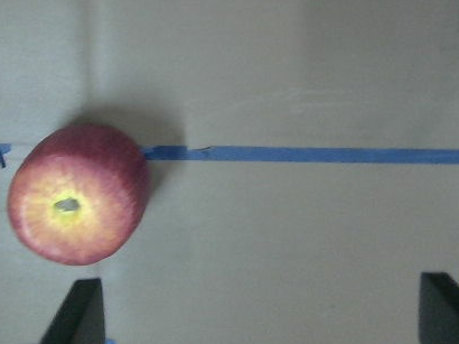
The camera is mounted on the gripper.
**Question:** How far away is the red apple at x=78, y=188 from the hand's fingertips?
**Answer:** 13.8 cm.

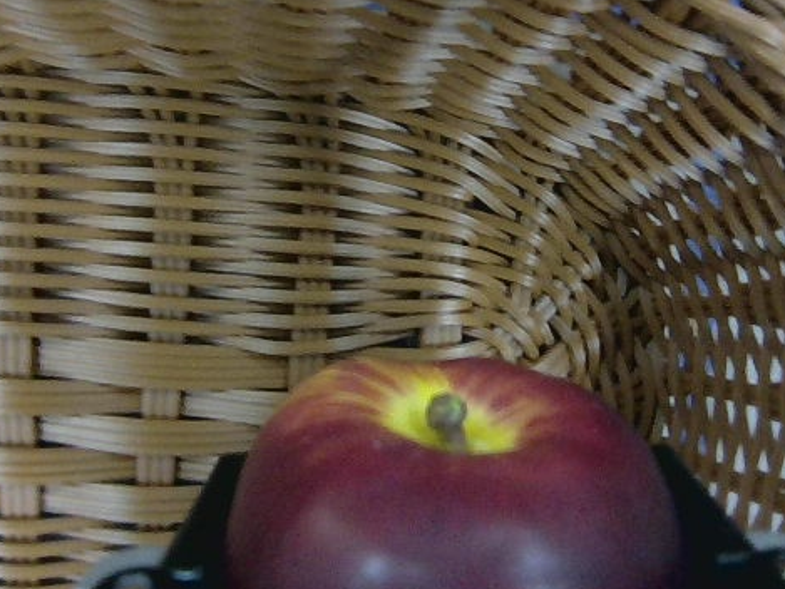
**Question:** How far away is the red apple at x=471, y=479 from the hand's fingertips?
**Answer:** 3.2 cm.

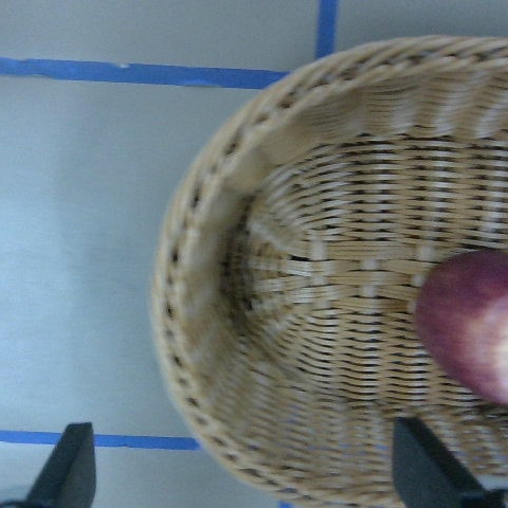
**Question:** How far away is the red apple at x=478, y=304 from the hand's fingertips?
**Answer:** 15.5 cm.

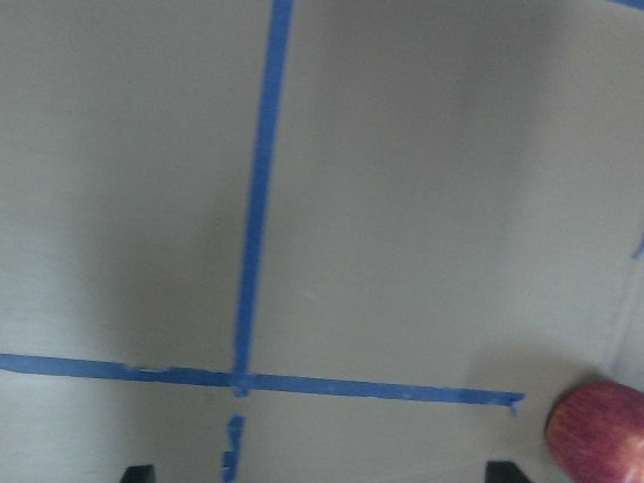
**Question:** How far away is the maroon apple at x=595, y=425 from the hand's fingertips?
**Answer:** 24.3 cm.

